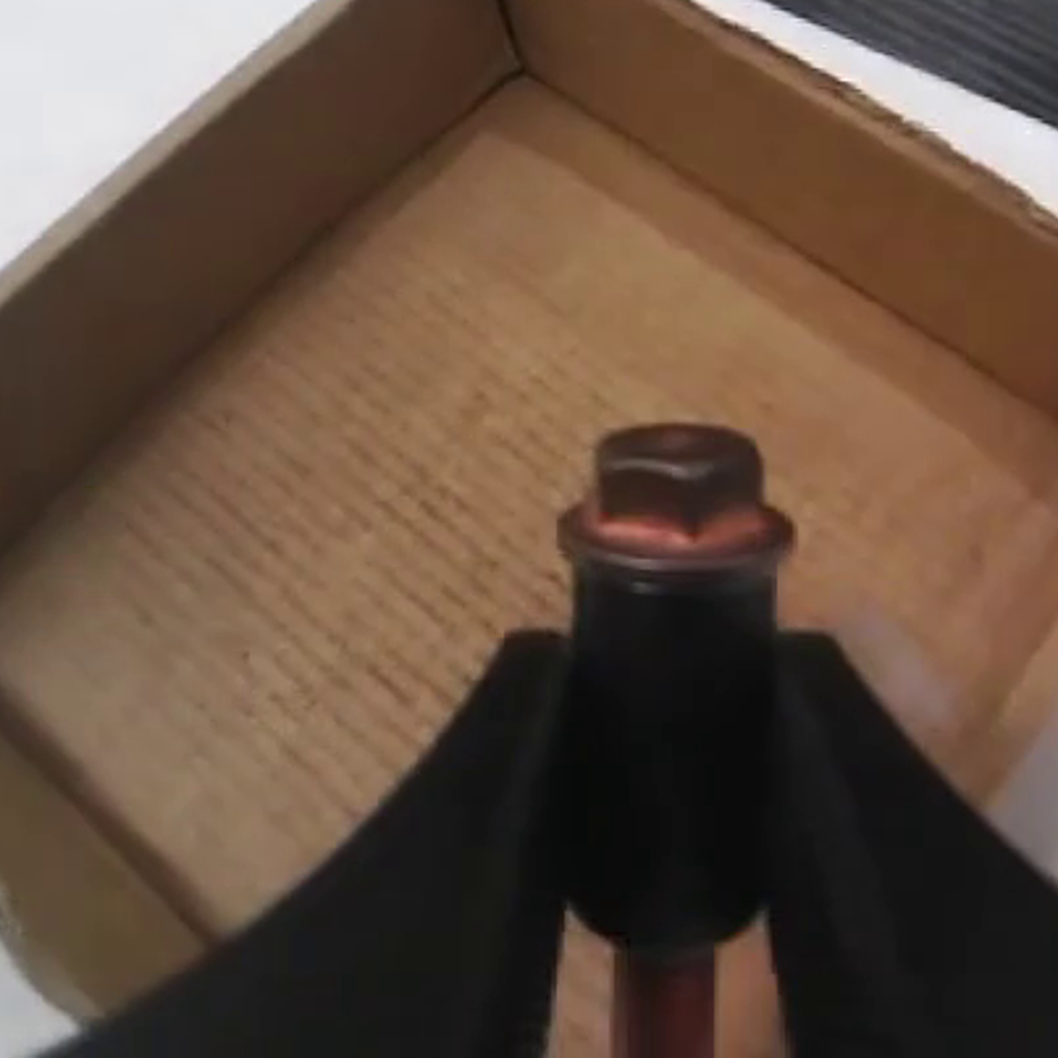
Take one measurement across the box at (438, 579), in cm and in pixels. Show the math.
Real span ≈ 17.2 cm
Endpoints: (15, 947), (939, 145)
Apparent span = √((939 - 15)² + (947 - 145)²) = 1224 px
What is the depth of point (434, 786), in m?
0.088
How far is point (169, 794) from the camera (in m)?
0.207
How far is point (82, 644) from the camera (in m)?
0.218
